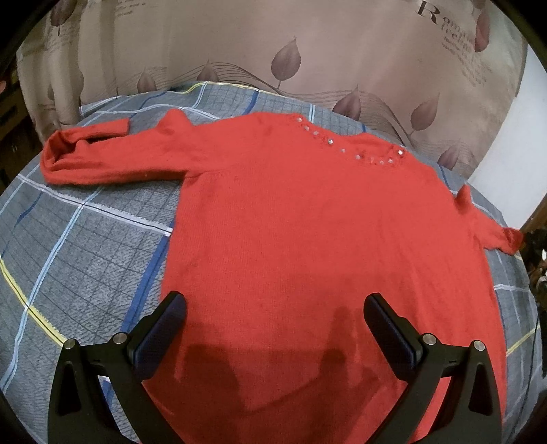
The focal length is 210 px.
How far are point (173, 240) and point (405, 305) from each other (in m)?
0.181

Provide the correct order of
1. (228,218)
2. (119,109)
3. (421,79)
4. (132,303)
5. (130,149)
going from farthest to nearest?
(119,109)
(421,79)
(130,149)
(228,218)
(132,303)

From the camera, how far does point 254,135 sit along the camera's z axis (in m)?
0.244

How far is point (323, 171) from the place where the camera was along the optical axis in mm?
219

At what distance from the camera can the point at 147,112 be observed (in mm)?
265

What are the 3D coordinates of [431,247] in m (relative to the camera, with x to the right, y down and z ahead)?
(0.174, 0.019, 0.185)

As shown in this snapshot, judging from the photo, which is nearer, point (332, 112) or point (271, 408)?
point (271, 408)

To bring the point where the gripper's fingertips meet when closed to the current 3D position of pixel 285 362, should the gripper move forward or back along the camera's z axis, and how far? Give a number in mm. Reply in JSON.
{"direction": "back", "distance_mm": 31}

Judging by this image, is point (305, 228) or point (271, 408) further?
point (305, 228)

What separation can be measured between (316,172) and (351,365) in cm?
18.3

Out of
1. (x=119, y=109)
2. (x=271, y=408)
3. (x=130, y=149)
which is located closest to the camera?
(x=271, y=408)

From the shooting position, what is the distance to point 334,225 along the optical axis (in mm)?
173

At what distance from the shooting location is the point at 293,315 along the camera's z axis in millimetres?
119

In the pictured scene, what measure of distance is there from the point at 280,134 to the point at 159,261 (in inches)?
8.62

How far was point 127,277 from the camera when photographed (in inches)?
4.52

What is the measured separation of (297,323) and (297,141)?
22.1cm

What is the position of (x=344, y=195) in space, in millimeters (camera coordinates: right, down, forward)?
(70, -36, 202)

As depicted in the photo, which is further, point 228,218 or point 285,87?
point 285,87

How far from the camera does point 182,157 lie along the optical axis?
0.177m

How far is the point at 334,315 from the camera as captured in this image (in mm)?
123

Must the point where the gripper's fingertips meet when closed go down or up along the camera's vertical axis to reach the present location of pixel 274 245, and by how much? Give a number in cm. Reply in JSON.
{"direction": "up", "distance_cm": 2.4}

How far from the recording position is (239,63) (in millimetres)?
305

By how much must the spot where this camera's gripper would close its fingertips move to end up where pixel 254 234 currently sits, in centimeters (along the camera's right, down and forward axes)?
(-1.4, -3.2, 2.0)

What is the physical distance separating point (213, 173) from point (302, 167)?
0.308 feet

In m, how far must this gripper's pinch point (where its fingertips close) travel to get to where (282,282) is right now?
0.006

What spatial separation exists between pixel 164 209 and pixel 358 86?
1.254 feet

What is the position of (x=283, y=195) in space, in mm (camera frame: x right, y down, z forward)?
(8, -31, 182)
